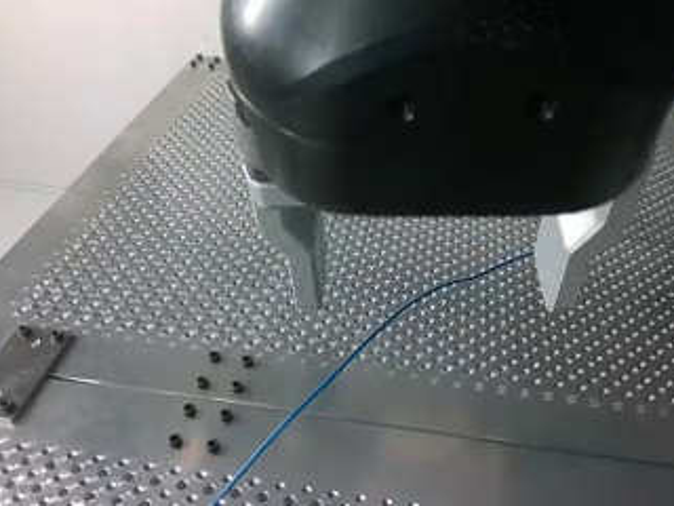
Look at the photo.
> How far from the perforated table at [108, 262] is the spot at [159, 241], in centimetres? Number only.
5.7
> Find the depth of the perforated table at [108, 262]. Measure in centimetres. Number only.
68.3
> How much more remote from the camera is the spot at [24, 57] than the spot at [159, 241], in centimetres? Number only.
101.1
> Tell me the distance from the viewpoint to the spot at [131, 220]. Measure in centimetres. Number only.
74.4
